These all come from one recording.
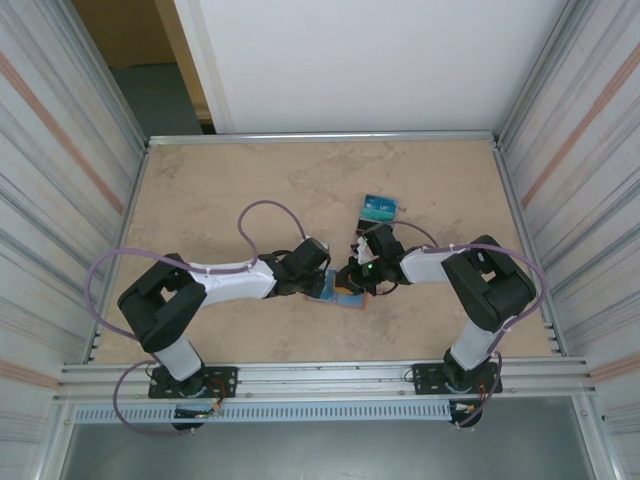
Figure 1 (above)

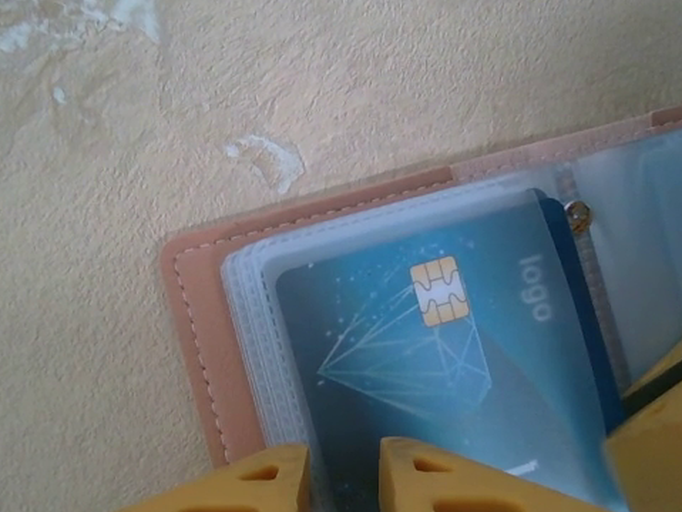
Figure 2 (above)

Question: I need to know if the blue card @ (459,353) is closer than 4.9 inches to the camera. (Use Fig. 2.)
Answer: yes

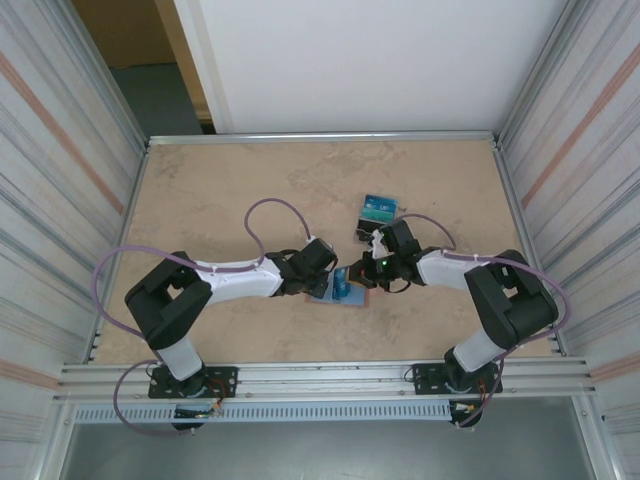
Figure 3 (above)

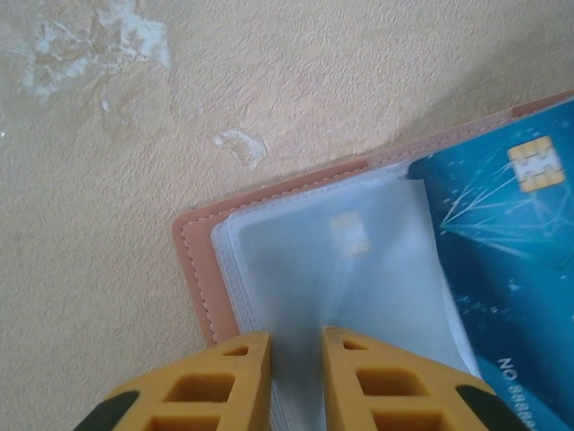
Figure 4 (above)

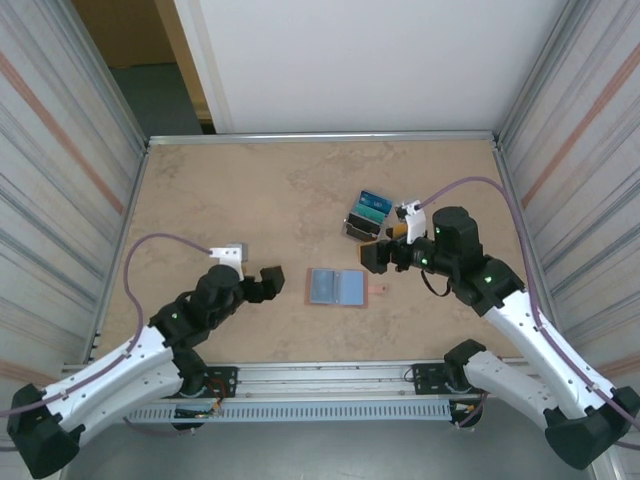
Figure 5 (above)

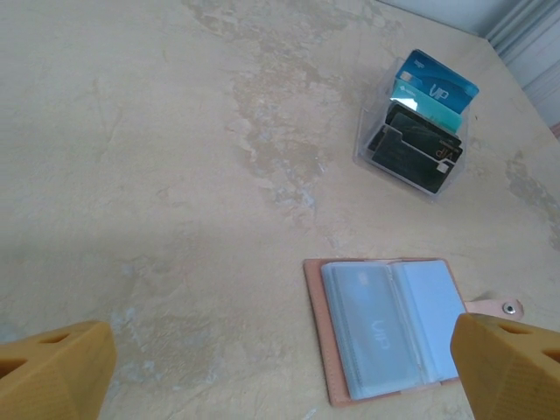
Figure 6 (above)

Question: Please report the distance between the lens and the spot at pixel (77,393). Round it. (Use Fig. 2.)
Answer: The picture puts the spot at pixel (77,393) at a depth of 4 inches.

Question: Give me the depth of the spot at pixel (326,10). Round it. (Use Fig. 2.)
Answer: The depth of the spot at pixel (326,10) is 4 inches.

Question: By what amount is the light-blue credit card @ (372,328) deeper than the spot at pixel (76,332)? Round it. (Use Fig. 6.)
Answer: The light-blue credit card @ (372,328) is more remote from the camera than the spot at pixel (76,332) by 7 inches.

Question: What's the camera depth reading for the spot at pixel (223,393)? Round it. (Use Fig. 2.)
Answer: From where the picture was taken, the spot at pixel (223,393) is about 4 inches away.

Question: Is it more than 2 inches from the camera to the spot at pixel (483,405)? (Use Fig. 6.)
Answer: yes

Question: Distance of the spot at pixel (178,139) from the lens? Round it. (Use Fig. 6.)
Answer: The range from the camera to the spot at pixel (178,139) is 11 inches.

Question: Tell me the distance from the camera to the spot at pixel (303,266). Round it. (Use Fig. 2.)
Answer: The range from the camera to the spot at pixel (303,266) is 4 inches.

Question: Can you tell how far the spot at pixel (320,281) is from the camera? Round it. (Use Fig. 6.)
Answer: From the look of it, the spot at pixel (320,281) is 11 inches from the camera.

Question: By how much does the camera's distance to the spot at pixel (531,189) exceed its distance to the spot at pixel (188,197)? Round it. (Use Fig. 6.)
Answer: Taking the spot at pixel (188,197) as the reference, the spot at pixel (531,189) is farther away by 9 inches.

